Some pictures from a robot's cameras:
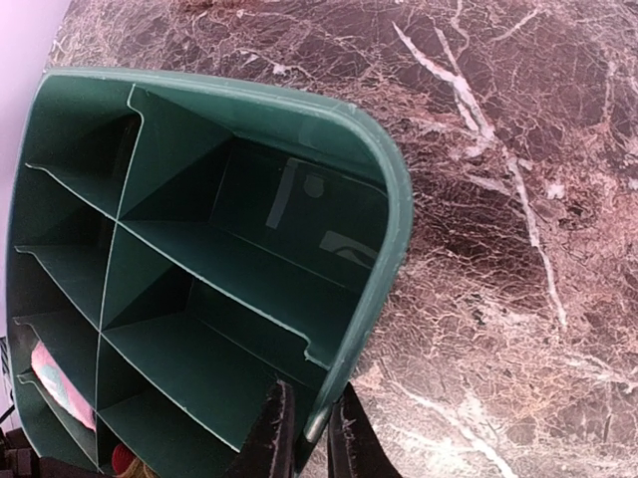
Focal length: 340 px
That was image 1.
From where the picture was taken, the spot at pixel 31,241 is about 17.6 centimeters away.
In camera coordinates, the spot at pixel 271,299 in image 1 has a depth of 12.1 centimeters.
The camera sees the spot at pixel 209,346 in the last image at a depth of 17.5 centimeters.
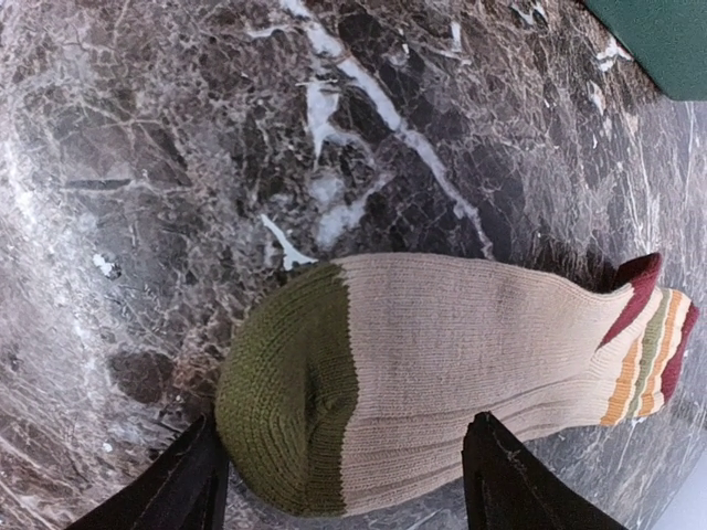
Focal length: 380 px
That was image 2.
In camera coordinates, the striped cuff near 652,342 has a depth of 17.1 centimeters.
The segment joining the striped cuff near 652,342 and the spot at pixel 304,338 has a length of 21.3 centimeters.
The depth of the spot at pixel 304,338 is 8.8 centimeters.
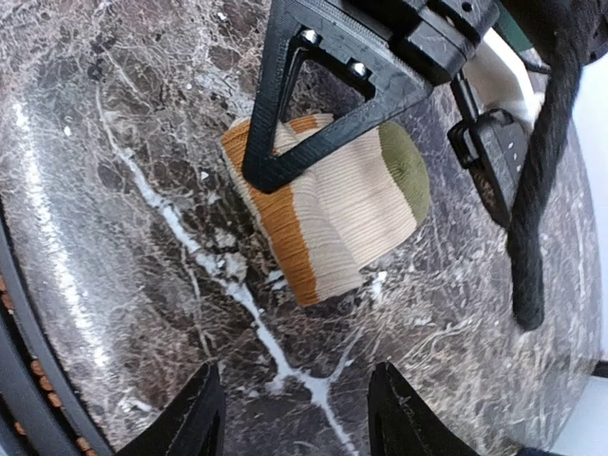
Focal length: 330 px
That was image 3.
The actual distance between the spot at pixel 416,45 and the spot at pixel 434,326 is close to 18.5 centimeters.
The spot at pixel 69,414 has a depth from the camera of 11.0 centimeters.
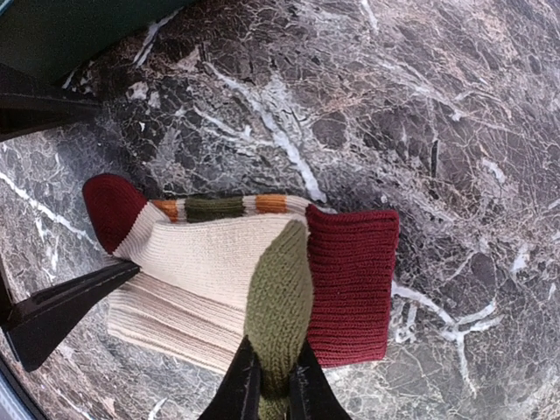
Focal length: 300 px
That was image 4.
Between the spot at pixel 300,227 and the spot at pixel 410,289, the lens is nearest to the spot at pixel 300,227.
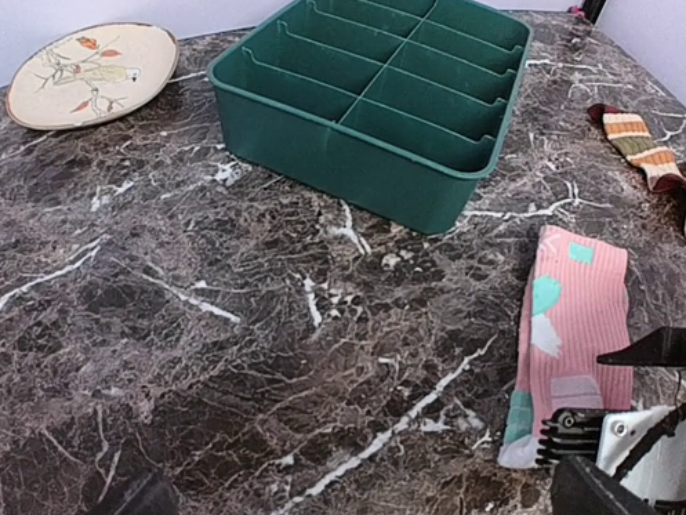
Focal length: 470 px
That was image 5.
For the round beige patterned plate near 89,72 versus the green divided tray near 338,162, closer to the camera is the green divided tray.
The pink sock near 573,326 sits 32.5 centimeters from the camera.
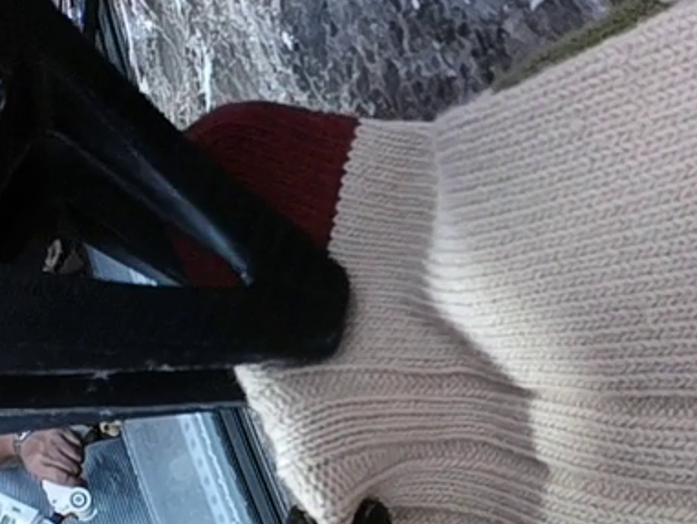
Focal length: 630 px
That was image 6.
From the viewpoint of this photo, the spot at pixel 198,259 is 9.8 centimeters away.
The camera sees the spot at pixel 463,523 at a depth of 8.4 centimeters.
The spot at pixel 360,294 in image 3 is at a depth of 18.1 centimeters.
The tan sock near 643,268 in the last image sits 6.3 centimeters from the camera.
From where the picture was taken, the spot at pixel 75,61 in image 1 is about 28.6 centimeters away.
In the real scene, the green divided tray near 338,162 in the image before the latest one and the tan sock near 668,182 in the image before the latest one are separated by 37.5 centimeters, point to point.
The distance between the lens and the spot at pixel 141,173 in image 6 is 9.3 centimeters.
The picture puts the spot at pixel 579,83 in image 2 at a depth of 12.7 centimeters.
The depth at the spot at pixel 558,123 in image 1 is 12.1 centimeters.
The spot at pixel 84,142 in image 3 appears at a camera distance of 12.5 centimeters.
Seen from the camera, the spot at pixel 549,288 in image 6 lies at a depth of 7.3 centimeters.
